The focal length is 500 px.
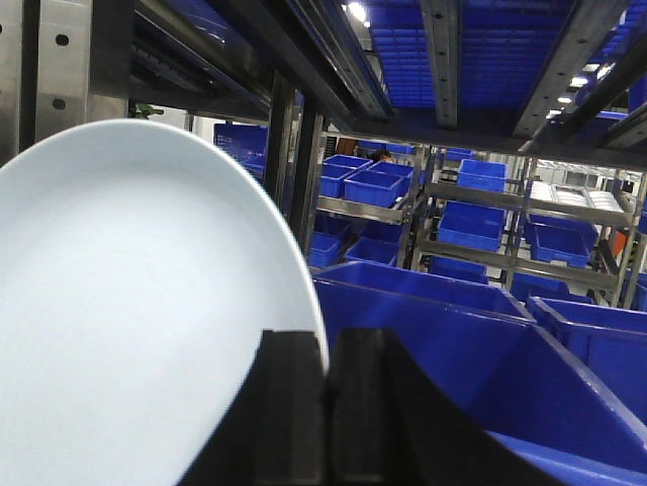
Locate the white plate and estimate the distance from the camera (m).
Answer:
(132, 305), 0.181 m

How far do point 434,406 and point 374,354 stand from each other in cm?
2.2

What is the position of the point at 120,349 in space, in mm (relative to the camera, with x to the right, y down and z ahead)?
(-72, 44, 181)

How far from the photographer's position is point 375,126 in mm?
1083

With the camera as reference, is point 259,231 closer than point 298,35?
Yes

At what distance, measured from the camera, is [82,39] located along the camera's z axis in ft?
1.220

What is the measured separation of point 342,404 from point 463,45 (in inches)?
27.38

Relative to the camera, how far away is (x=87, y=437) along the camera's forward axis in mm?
177

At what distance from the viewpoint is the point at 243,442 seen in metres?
0.075

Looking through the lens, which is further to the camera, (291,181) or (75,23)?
(291,181)

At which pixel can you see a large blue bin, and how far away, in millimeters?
(455, 345), 686 millimeters

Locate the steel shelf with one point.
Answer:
(61,71)

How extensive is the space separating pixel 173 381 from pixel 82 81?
0.961 ft

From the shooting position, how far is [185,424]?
169 millimetres

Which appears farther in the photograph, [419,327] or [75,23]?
[419,327]

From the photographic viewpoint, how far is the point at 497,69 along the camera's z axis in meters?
0.778

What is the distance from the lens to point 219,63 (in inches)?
32.35

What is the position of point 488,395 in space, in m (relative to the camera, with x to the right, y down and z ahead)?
(0.220, 0.224, 0.669)

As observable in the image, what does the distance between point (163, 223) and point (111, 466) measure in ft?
0.280

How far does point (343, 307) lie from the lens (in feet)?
2.364
